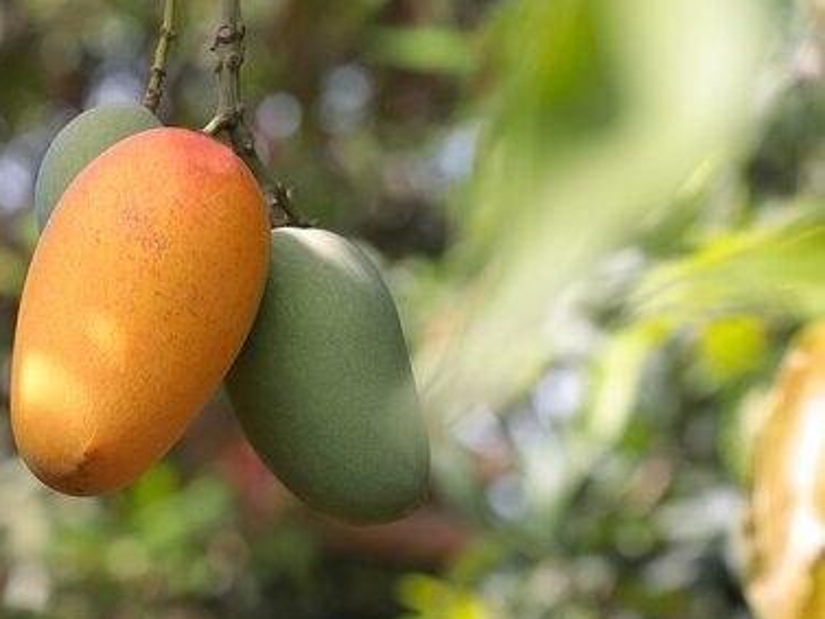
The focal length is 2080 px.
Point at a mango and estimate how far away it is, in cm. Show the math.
Location: (134, 309)
Edges: (55, 488), (208, 138)
Span in pixels = √((208 - 55)² + (488 - 138)²) = 382 px
Physical span ≈ 12.1 cm
Distance from the camera = focal length × physical span / span in pixels = 2080 × 12.1 / 382 = 65.9 cm
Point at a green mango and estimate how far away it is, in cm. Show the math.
Location: (331, 383)
Edges: (294, 228), (366, 521)
Span in pixels = √((366 - 294)² + (521 - 228)²) = 302 px
Physical span ≈ 10.3 cm
Distance from the camera = focal length × physical span / span in pixels = 2080 × 10.3 / 302 = 70.9 cm
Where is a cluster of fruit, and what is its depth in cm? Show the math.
Location: (204, 320)
Edges: (38, 211), (427, 482)
Span in pixels = √((427 - 38)² + (482 - 211)²) = 474 px
Physical span ≈ 15.3 cm
Distance from the camera = focal length × physical span / span in pixels = 2080 × 15.3 / 474 = 67.1 cm
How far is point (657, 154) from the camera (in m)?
0.38
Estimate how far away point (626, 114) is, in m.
0.39
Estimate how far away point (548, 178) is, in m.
0.39
